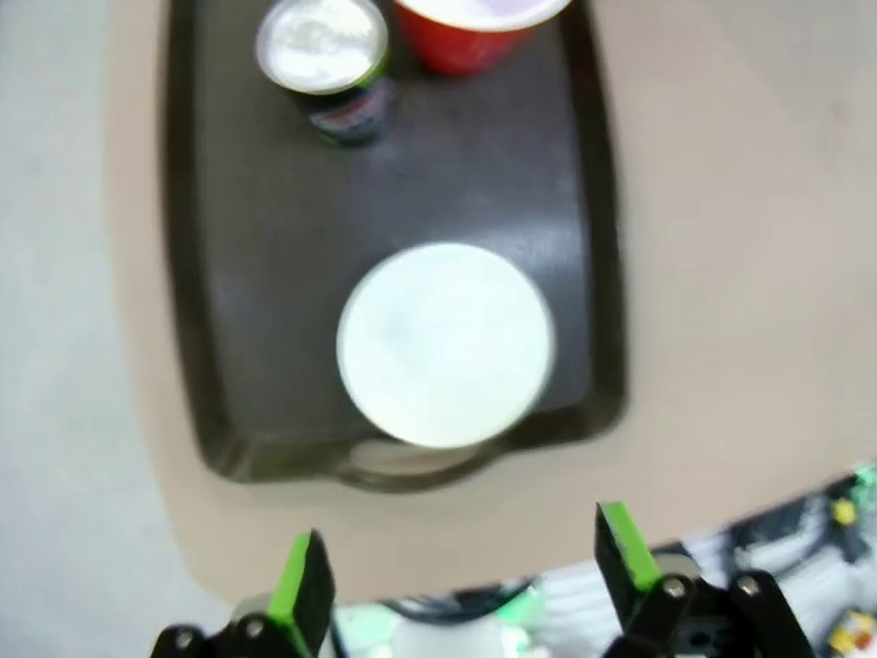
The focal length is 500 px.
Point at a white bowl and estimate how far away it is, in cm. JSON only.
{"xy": [446, 344], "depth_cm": 25.9}
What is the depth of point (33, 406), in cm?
30.6
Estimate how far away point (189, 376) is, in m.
0.311
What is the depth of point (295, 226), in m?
0.304
